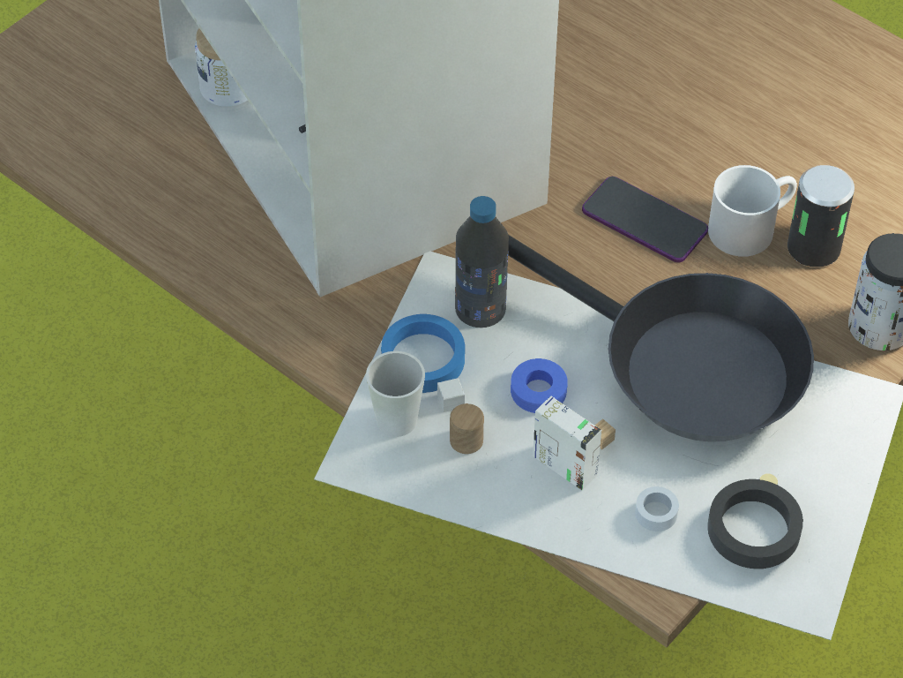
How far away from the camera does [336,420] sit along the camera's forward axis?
3.57 meters

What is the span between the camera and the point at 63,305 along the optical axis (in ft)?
12.18

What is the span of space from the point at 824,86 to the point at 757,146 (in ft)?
0.48

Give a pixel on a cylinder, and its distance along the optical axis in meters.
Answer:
(466, 428), 2.533 meters

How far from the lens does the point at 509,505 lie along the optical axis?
2.53m

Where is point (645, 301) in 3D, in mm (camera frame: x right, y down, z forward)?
(232, -45, 2666)

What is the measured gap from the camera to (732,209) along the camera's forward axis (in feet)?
8.85

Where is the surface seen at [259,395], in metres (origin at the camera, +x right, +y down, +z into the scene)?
(-0.310, 0.092, 3.600)

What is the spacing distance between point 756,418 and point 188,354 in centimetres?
131.6

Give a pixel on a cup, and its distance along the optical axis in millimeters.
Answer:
[396, 391], 2593 millimeters

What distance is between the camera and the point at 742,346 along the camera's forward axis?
2.66 m

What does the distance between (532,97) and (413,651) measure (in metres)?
1.02

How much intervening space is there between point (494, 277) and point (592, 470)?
0.854 ft

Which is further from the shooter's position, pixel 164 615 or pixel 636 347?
pixel 164 615

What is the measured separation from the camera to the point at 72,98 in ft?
9.56

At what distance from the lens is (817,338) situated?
2.68m

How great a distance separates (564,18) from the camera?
3.01 meters

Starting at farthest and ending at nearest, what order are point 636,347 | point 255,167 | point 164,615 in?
point 164,615
point 255,167
point 636,347

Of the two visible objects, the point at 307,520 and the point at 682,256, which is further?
the point at 307,520
